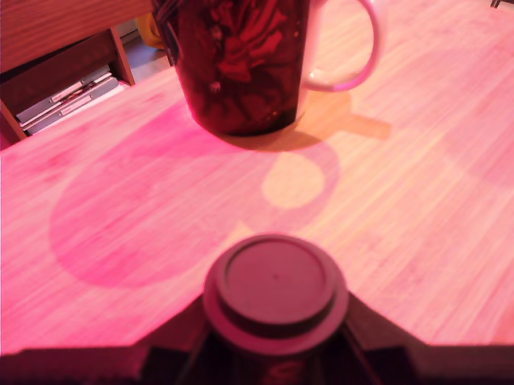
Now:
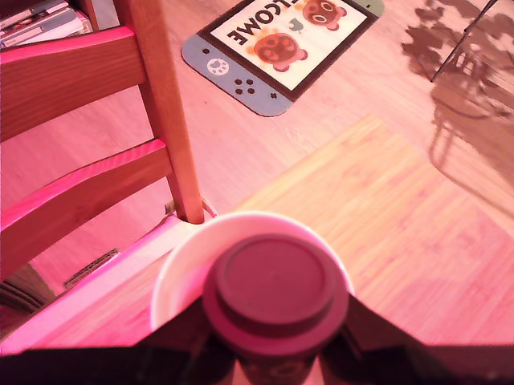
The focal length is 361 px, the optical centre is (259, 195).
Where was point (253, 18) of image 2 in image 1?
hidden
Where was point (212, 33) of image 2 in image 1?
hidden
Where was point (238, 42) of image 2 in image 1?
hidden
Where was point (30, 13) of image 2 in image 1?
[81, 84]
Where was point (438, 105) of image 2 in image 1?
hidden
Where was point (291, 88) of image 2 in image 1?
hidden
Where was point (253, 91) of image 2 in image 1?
hidden
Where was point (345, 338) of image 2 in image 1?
on the gripper
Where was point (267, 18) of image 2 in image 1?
hidden
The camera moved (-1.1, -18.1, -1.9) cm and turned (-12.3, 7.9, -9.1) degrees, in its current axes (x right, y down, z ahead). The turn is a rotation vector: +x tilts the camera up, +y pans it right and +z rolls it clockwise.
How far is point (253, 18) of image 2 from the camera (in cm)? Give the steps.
Match in image 1: hidden, so can't triangulate
Estimated depth ≈ 144.1 cm
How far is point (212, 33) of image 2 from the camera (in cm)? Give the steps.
Match in image 1: hidden, so can't triangulate
Estimated depth ≈ 138.0 cm
